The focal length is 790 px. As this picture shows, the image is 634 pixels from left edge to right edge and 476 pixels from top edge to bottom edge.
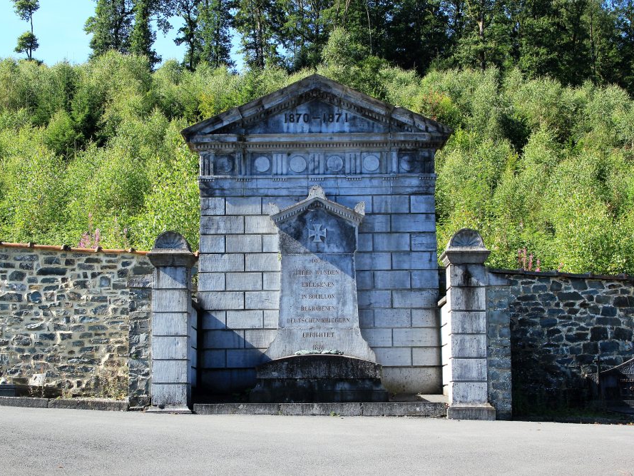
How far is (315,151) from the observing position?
13.5 meters

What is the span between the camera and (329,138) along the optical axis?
528 inches

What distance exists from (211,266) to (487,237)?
590 inches

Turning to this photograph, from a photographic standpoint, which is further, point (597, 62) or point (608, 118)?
point (597, 62)

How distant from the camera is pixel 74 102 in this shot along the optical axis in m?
41.6

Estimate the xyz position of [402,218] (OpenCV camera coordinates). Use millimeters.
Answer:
(1438, -324, 13337)

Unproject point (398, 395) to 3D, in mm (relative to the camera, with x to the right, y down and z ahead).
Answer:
(1324, 2567, 12922)

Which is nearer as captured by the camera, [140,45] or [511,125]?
[511,125]

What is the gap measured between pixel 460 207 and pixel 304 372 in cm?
1789

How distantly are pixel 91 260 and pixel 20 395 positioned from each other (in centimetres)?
264

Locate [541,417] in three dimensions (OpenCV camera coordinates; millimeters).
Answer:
(3658, 2927, 12948)

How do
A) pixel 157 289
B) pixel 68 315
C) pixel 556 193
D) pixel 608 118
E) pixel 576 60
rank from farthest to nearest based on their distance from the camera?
1. pixel 576 60
2. pixel 608 118
3. pixel 556 193
4. pixel 68 315
5. pixel 157 289

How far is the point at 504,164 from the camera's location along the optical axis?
116ft

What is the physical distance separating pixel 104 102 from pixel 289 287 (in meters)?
32.9

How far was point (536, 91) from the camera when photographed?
4182cm

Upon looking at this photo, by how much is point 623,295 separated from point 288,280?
660cm

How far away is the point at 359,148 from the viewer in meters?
13.5

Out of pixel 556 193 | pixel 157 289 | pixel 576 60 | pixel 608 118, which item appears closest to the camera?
pixel 157 289

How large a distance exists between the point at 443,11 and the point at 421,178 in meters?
42.3

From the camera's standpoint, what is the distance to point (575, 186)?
98.5 feet

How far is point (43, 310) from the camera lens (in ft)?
46.3

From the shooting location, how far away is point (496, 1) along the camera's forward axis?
49.2 meters

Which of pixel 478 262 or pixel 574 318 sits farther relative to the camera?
pixel 574 318
